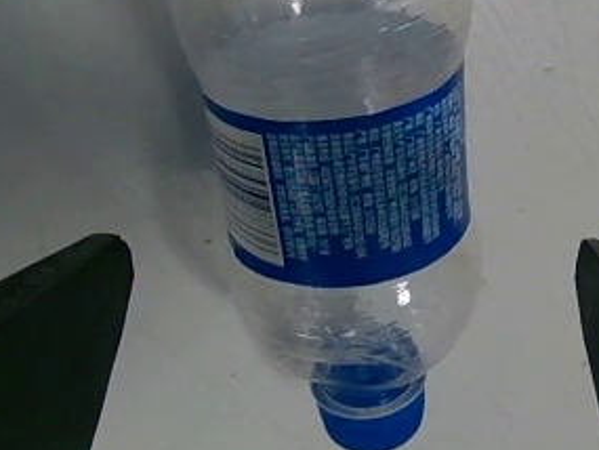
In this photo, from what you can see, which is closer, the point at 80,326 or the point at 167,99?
the point at 80,326

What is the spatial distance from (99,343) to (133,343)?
0.334 ft

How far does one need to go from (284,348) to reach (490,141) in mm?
89

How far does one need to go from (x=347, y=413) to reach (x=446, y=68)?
10.1 cm

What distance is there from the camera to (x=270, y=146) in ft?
0.534

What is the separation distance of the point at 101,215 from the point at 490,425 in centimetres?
16.5

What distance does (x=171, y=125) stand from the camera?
0.211 meters

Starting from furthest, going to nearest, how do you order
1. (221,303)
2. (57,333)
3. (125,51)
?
(221,303)
(125,51)
(57,333)

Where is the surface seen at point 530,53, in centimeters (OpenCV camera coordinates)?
(6.5, -4.8, 22.4)

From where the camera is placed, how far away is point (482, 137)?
23.5cm

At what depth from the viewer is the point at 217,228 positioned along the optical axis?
9.08 inches

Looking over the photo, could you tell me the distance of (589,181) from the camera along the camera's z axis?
25.4 centimetres

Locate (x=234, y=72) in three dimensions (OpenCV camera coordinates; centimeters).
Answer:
(-1.2, -3.0, 16.0)

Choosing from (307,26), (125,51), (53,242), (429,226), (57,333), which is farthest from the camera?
(53,242)

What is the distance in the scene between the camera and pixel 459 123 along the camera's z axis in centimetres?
17.4

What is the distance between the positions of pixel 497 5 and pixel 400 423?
0.378 feet

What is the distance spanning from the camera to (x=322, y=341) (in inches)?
7.53

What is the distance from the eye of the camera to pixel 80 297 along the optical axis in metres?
0.134

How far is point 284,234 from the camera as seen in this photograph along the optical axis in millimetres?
175

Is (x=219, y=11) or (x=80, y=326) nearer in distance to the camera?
(x=80, y=326)

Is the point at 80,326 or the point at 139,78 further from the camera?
the point at 139,78

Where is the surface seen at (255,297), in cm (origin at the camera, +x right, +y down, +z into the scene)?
(-1.0, 1.6, 19.0)

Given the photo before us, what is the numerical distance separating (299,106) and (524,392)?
0.184m
